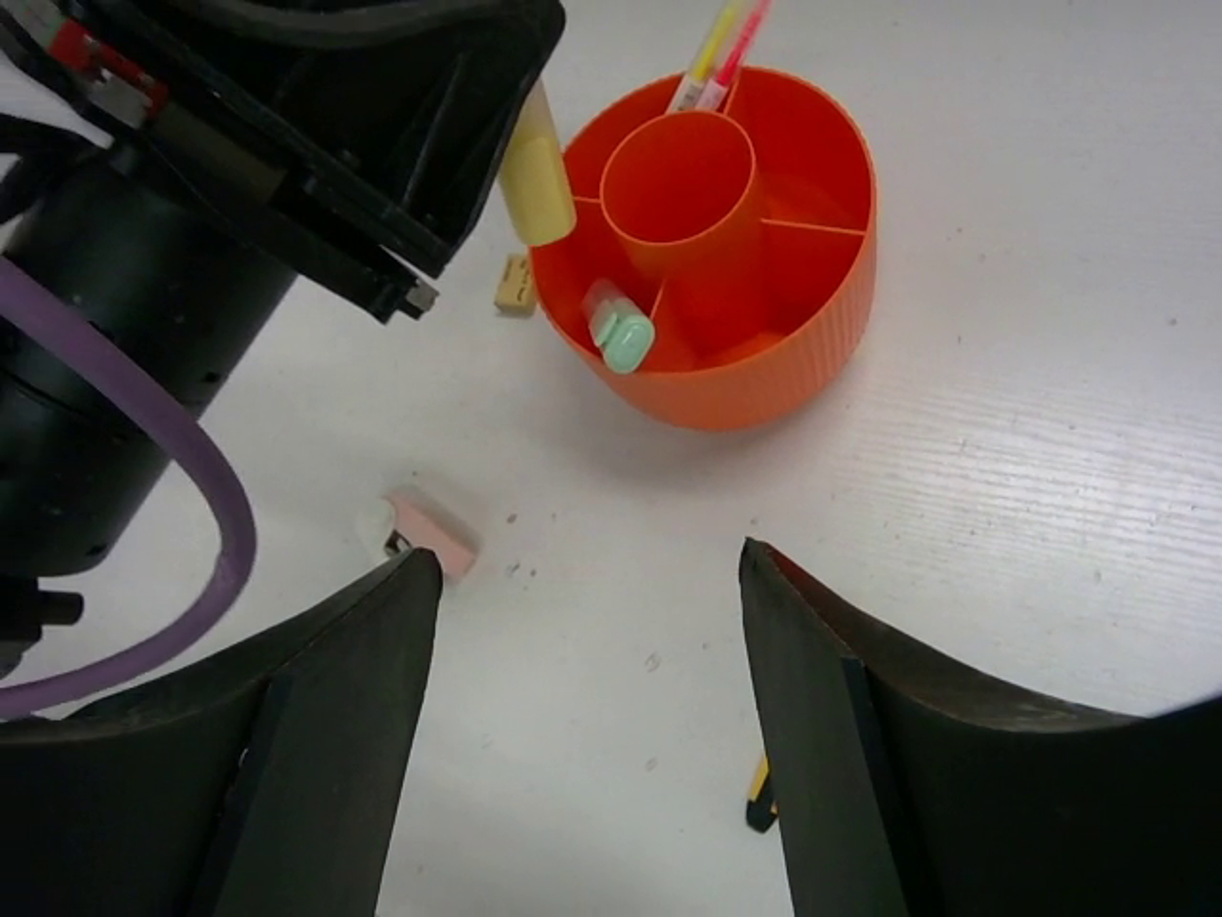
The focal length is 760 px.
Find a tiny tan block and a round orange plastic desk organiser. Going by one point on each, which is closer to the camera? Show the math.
Tiny tan block: at (516, 295), depth ≈ 43.4 cm
Round orange plastic desk organiser: at (732, 220), depth ≈ 28.1 cm
Comparison: 28.1 < 43.4
Answer: round orange plastic desk organiser
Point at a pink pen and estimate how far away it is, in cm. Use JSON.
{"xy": [715, 94], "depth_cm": 32.4}
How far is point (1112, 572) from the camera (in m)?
0.310
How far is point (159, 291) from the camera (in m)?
0.175
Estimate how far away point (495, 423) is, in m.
0.427
